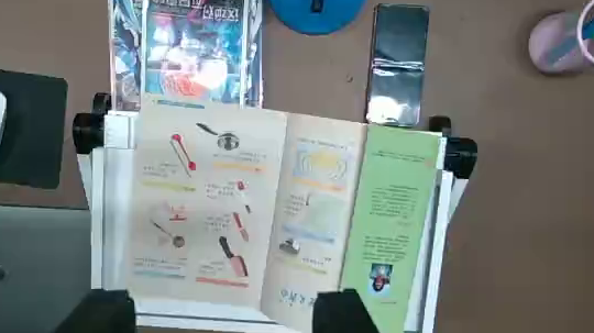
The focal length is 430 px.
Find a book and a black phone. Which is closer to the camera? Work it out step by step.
Book: at (260, 206), depth ~ 49.4 cm
Black phone: at (398, 43), depth ~ 58.9 cm
Compare the depths: 49.4 < 58.9
Answer: book
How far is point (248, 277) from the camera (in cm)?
50.5
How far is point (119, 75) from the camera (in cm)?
59.7
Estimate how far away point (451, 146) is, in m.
0.482
